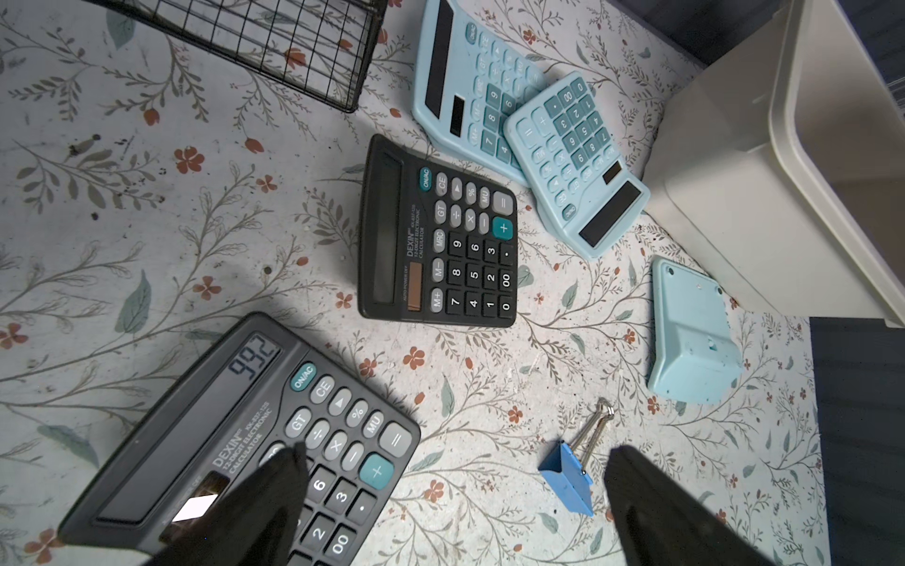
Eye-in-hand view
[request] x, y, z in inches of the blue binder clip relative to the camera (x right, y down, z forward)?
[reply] [3.7, 5.8, 10.6]
